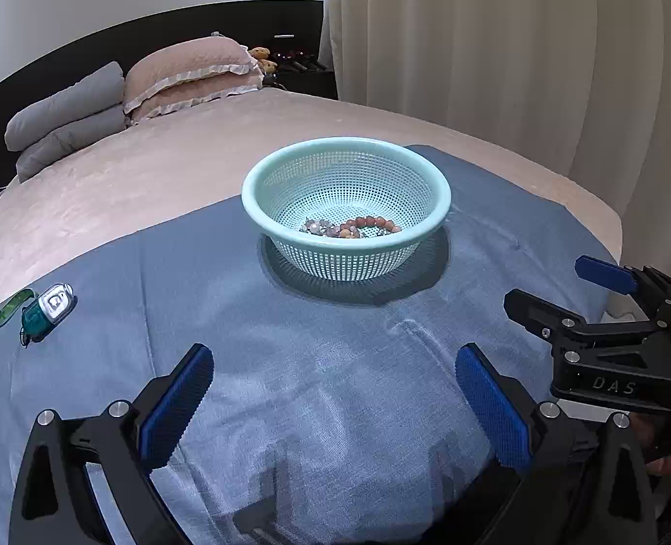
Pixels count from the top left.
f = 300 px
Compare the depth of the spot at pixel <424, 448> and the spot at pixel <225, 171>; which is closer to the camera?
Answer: the spot at pixel <424, 448>
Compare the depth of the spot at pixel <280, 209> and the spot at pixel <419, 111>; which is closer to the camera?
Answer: the spot at pixel <280, 209>
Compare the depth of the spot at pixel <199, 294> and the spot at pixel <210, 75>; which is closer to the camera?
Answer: the spot at pixel <199, 294>
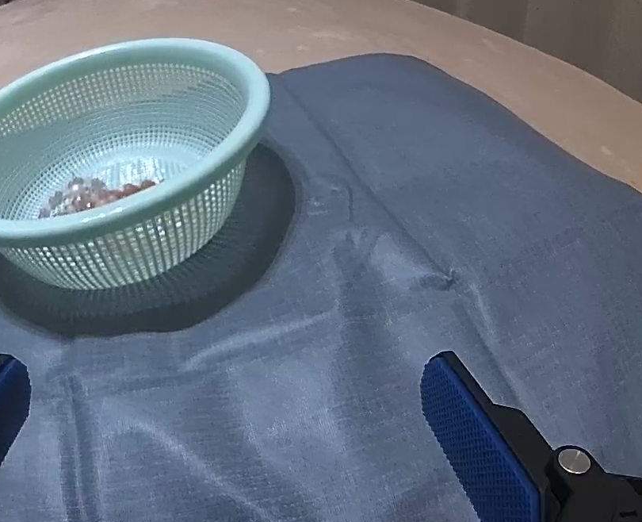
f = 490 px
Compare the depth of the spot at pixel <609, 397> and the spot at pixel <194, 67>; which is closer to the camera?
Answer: the spot at pixel <609, 397>
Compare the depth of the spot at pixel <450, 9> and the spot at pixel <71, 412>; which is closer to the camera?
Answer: the spot at pixel <71, 412>
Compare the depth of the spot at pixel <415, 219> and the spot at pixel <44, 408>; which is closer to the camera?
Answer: the spot at pixel <44, 408>
